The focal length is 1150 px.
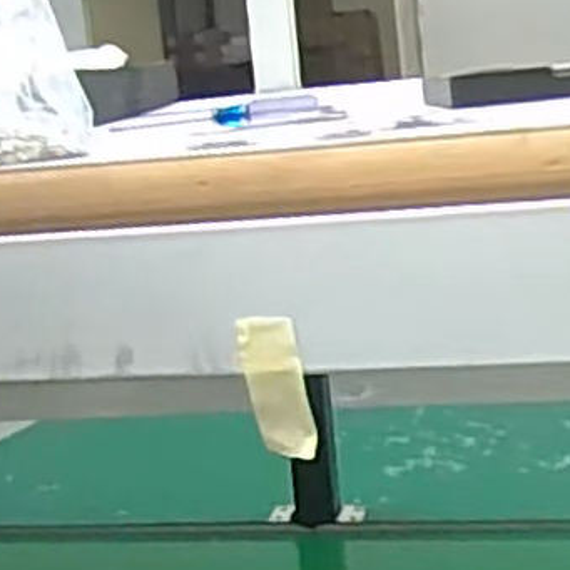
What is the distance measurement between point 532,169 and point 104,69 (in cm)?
63.7

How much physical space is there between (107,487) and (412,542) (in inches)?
16.47

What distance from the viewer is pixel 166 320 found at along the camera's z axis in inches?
11.96

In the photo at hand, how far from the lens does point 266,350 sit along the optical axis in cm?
29.1

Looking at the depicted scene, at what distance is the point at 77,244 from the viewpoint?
0.985 feet

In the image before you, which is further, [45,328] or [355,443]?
[355,443]

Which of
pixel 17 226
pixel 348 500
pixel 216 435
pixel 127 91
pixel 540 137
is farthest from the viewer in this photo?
pixel 216 435

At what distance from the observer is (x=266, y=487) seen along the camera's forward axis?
1.609 metres

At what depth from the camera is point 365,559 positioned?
1289 mm

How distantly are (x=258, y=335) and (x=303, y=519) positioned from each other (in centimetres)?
96.7

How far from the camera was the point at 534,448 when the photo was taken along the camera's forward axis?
54.13 inches

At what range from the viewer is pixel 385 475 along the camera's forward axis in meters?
1.323

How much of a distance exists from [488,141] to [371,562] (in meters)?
1.076

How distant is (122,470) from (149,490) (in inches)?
1.96

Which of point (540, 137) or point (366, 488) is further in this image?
point (366, 488)

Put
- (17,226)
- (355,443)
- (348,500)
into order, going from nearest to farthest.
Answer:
(17,226), (348,500), (355,443)

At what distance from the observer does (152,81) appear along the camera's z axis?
39.41 inches

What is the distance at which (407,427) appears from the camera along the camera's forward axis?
1.501m

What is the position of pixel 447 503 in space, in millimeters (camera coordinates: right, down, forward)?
(177, 239, 1274)

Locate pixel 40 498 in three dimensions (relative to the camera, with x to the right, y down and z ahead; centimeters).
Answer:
(-30.0, 26.3, 142.2)

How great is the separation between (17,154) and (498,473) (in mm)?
1044

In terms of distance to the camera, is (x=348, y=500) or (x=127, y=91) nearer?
(x=127, y=91)

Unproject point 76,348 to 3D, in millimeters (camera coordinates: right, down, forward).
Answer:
(-55, 17, 301)
